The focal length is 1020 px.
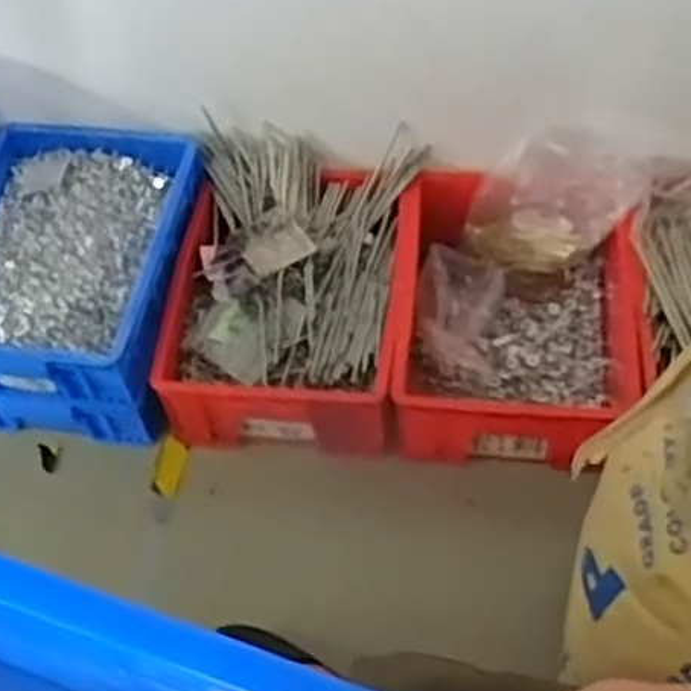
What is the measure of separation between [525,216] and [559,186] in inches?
2.49

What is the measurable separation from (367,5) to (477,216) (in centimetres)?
33.4

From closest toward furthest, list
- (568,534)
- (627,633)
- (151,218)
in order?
1. (627,633)
2. (568,534)
3. (151,218)

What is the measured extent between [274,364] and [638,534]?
0.56 meters

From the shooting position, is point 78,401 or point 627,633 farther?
point 78,401

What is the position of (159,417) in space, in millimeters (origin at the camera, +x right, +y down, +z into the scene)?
(-253, 98, 1378)

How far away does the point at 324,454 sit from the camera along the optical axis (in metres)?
1.37

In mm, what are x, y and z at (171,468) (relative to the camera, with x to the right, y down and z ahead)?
(-242, 170, 1405)

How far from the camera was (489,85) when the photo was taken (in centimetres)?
150.2

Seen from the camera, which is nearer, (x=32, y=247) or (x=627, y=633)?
(x=627, y=633)

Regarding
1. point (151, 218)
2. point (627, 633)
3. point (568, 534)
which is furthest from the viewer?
point (151, 218)

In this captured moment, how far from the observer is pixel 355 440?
1.34 meters

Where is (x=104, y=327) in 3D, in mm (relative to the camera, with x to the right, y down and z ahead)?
(-321, -23, 1355)

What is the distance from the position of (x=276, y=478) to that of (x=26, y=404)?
0.36 metres

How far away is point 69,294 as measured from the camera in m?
1.37

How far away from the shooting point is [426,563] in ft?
4.48

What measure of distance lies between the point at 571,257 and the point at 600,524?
53.9cm

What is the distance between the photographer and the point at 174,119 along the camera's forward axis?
1.56 meters

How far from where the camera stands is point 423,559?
1.36 m

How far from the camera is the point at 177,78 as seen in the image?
1.51m

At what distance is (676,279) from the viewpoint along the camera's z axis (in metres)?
1.33

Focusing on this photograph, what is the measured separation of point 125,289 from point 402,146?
466mm
